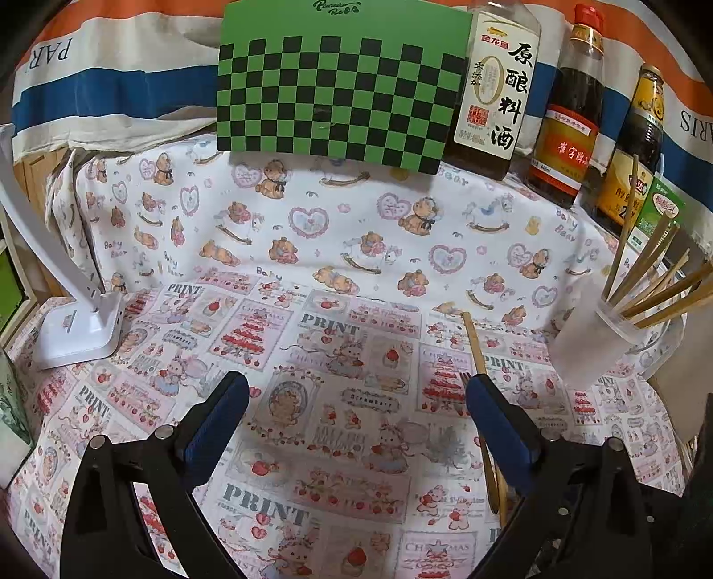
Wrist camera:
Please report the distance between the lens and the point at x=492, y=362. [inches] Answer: The depth is 9.5 inches.
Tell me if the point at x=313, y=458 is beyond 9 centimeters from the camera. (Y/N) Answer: Y
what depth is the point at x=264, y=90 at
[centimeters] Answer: About 14.5 centimeters from the camera.
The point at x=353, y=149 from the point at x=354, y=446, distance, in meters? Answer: Best guess: 0.206 meters.
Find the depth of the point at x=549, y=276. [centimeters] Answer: The point at x=549, y=276 sits about 24.0 centimeters away.
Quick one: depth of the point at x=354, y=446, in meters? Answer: Looks like 0.166 meters.
